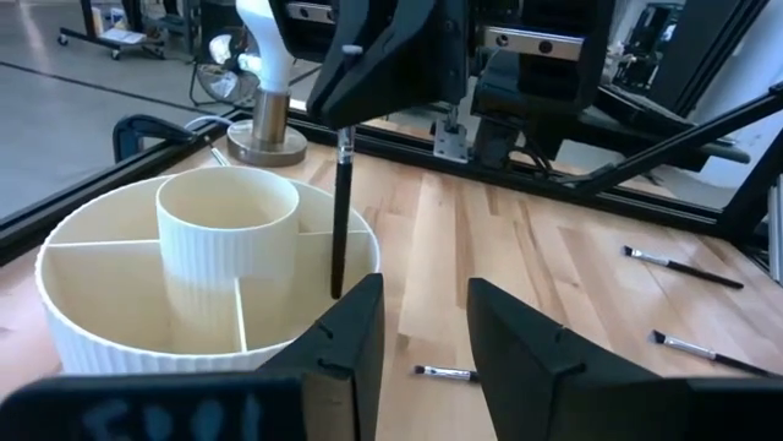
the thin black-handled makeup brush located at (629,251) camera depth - 0.462 m
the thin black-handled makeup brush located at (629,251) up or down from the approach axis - down
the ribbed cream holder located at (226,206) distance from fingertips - 0.137 m
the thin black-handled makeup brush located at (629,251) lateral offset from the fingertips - right 0.264 m
